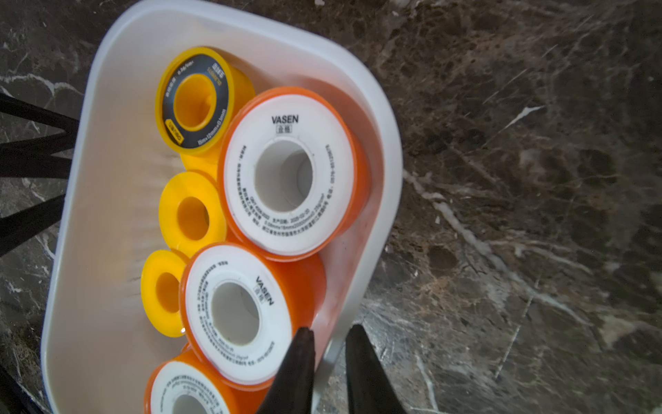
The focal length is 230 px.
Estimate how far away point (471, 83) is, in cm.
12.8
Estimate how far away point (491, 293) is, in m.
0.131
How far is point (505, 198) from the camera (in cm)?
12.7
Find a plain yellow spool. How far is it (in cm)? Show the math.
Position in the image: (164, 266)
Endpoints: (160, 332), (165, 250)
Apparent span = √((165 - 160)² + (332 - 250)²) = 82 px
Actual span ≈ 5.5 cm
Distance from the camera = focal length × actual span / apparent span = 230 × 5.5 / 82 = 15.4 cm
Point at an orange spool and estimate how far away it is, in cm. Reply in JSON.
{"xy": [187, 388], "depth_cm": 13.1}
